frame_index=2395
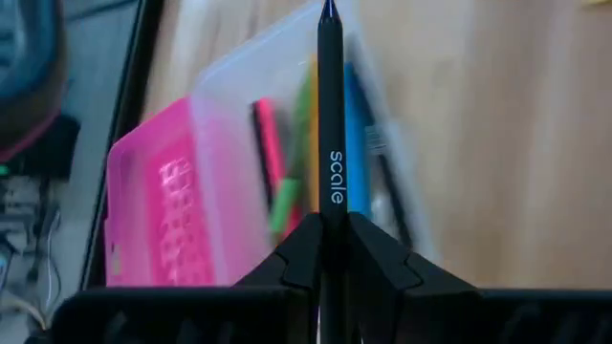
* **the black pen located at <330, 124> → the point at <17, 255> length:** 319 cm
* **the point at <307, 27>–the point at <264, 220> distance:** 13 cm
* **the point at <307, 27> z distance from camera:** 20 cm
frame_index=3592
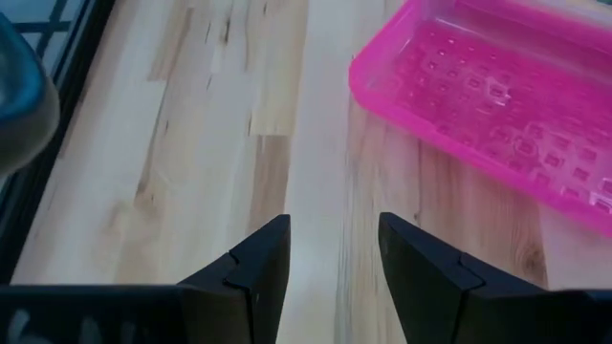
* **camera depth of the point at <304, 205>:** 23 cm
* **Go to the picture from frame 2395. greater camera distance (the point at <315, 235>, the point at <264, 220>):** the point at <264, 220>
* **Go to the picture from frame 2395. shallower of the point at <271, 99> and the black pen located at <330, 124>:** the black pen located at <330, 124>
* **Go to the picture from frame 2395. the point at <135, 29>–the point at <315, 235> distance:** 36 cm
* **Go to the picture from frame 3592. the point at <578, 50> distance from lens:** 23 cm
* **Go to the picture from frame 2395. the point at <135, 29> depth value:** 34 cm
